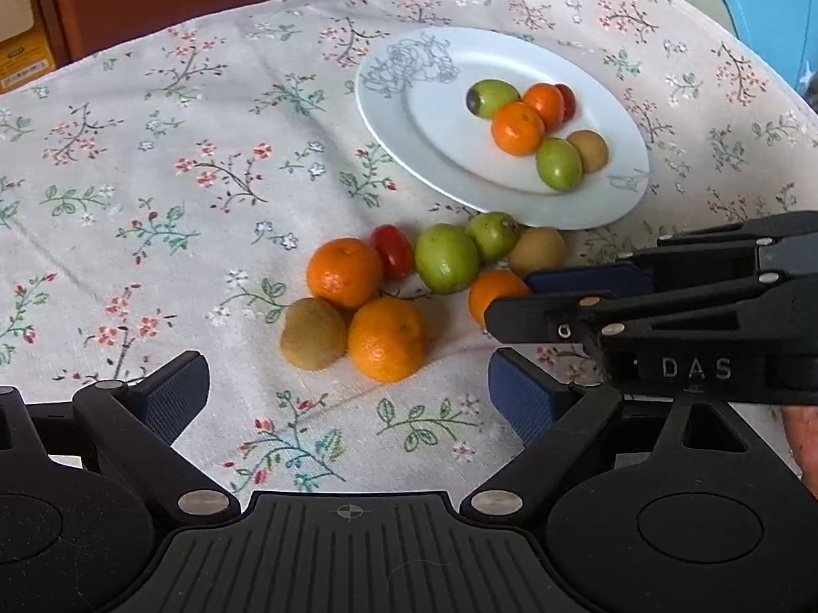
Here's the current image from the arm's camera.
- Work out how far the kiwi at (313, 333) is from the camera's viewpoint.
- Roughly 19.5 cm.
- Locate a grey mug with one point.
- This image doesn't seem to have a grey mug in it.
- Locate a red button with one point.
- I don't see a red button.
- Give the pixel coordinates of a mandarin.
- (388, 338)
